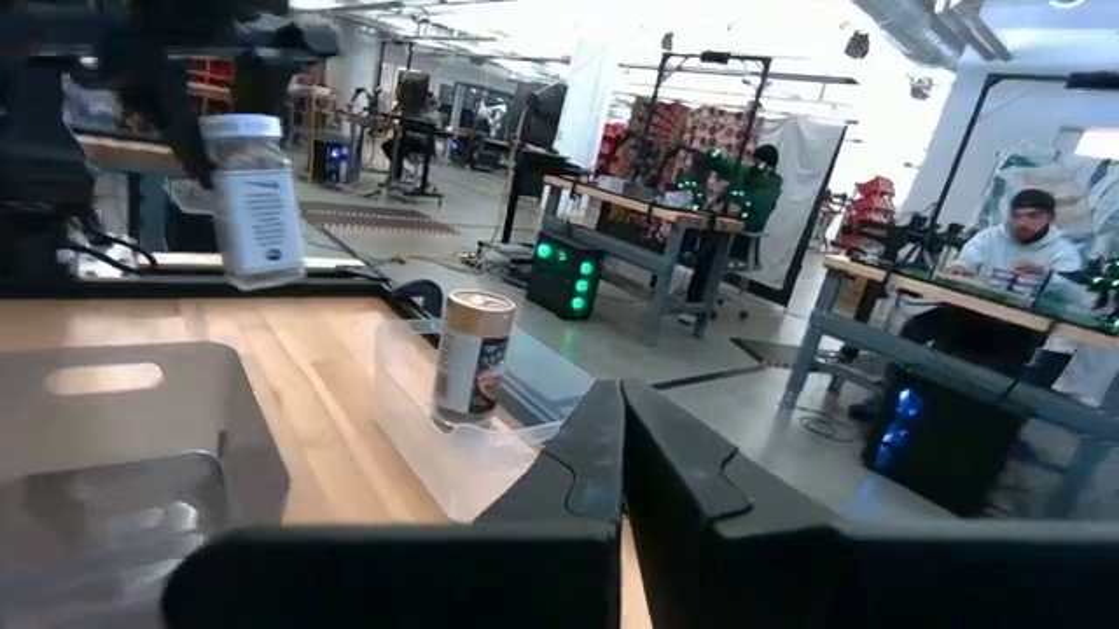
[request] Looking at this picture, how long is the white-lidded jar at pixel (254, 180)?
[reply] Maybe 11.0 cm.
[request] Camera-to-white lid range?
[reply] I'd estimate 35.3 cm.
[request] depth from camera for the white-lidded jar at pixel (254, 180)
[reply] Depth: 36.4 cm.
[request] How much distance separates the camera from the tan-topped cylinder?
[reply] I'd say 47.4 cm.
